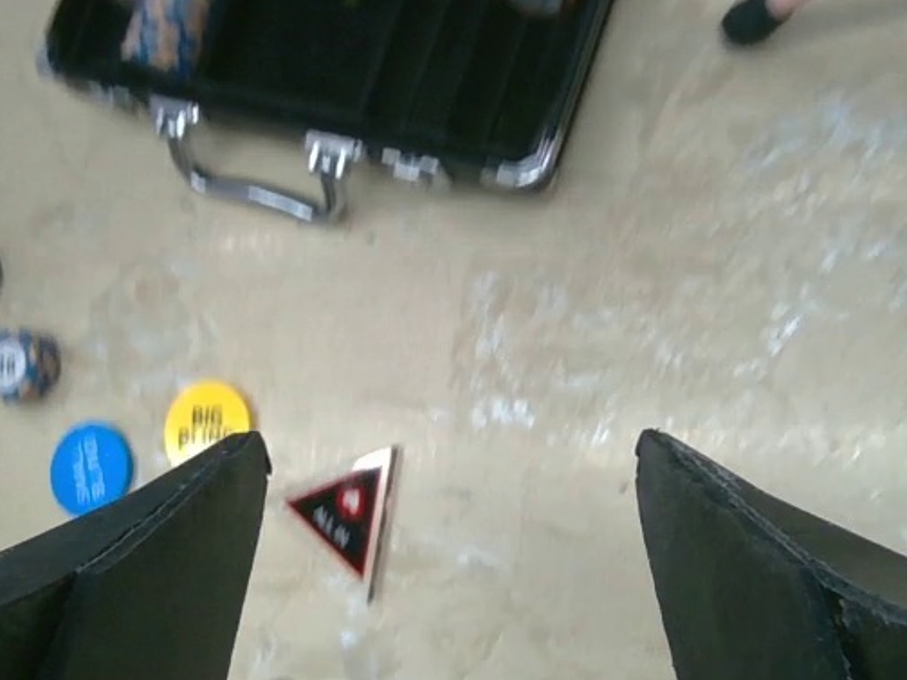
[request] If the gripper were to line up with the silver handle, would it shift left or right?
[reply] left
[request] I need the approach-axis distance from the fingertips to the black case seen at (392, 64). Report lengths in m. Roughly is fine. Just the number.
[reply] 0.28
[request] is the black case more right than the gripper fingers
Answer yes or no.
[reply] no
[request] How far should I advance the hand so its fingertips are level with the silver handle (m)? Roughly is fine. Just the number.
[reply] 0.23
